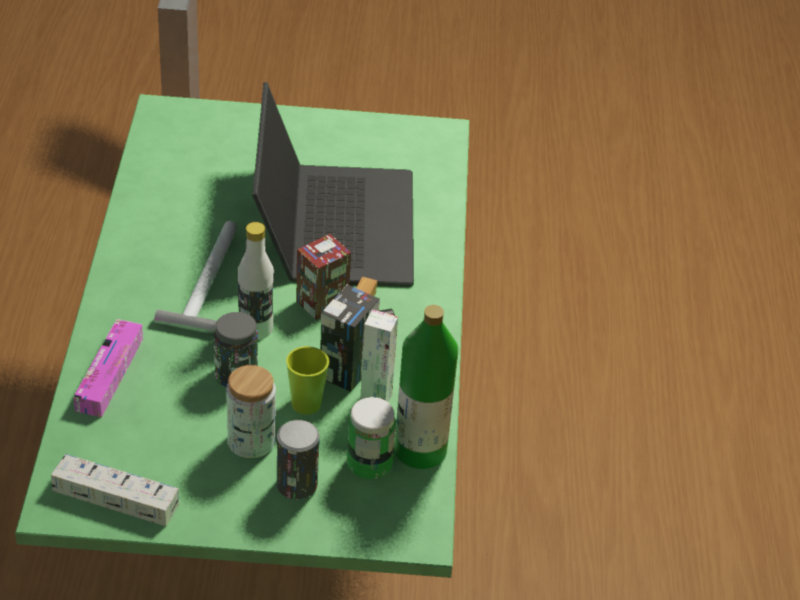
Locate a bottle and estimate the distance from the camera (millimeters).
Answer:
(256, 281), 2841 millimeters

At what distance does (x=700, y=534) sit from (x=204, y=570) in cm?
109.0

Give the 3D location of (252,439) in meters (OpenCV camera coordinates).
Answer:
(-0.236, 0.224, 2.695)

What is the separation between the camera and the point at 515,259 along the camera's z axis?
4357 mm

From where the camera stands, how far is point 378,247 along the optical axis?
3.12 meters

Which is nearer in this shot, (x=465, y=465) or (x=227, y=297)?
(x=227, y=297)

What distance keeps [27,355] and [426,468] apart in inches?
62.00

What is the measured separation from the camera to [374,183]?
325.3 centimetres

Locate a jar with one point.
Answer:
(371, 438)

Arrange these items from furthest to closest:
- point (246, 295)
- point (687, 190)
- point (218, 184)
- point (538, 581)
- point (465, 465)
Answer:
point (687, 190) > point (465, 465) > point (538, 581) > point (218, 184) > point (246, 295)

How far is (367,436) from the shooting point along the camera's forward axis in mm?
2642

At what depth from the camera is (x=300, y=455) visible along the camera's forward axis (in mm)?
2598

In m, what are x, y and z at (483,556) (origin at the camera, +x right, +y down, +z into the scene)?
(0.180, 0.554, 3.635)

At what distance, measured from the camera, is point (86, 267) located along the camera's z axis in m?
4.24

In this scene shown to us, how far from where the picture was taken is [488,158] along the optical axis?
4.66 metres

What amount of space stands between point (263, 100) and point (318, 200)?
22.6 centimetres

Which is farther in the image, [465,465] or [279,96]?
[279,96]

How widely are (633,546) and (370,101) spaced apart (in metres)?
1.70

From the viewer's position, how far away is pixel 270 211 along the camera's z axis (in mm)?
2977
